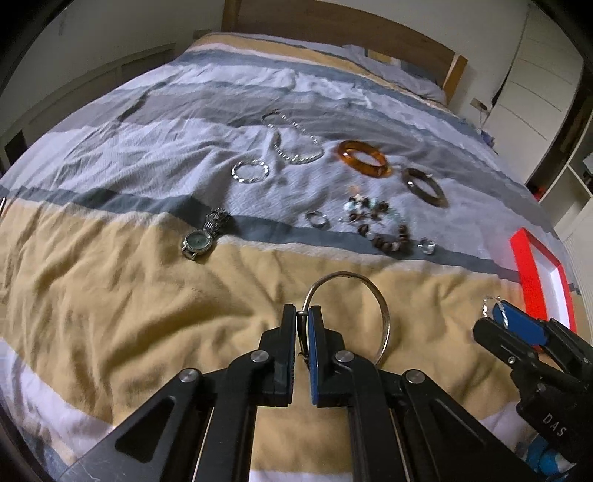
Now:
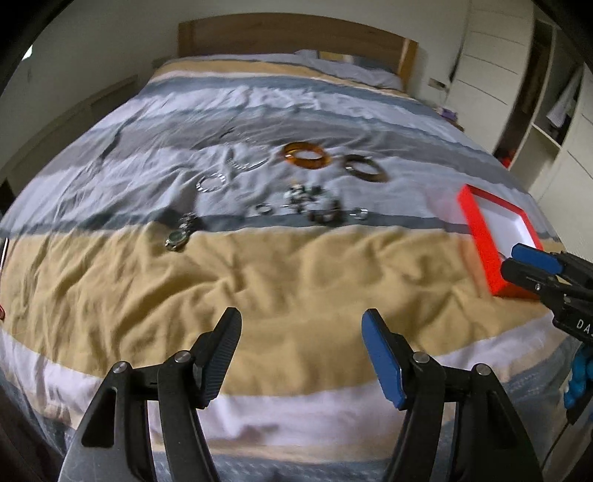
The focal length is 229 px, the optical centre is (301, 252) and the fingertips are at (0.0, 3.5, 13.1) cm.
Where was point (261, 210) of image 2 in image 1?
[314, 221]
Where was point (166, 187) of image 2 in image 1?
[191, 168]
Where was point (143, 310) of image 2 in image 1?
[143, 344]
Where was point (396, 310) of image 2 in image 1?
[461, 377]
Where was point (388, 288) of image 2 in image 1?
[453, 348]
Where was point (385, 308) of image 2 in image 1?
[450, 375]
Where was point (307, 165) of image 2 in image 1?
[368, 171]
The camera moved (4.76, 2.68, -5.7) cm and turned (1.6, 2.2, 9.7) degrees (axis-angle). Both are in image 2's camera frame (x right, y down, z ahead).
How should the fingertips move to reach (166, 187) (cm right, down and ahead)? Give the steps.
In image 1: (191, 168)
Lens distortion: too large to triangulate
Estimated depth ≈ 26.6 cm
Right of the camera ≈ -18.6 cm
Down from the camera ≈ -9.0 cm
Offset = (right, down, depth) − fingertips = (-18.6, -9.0, 26.6) − (0.0, 3.5, 13.1) = (-18.6, -12.5, 13.5) cm
Between the fingers? no
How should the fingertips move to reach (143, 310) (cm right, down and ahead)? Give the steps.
In image 1: (143, 344)
Lens distortion: too large to triangulate
Estimated depth ≈ 16.6 cm
Right of the camera ≈ -14.3 cm
Down from the camera ≈ 5.2 cm
Offset = (right, down, depth) − fingertips = (-14.3, 5.2, 16.6) − (0.0, 3.5, 13.1) = (-14.3, 1.7, 3.5) cm
Between the fingers? no
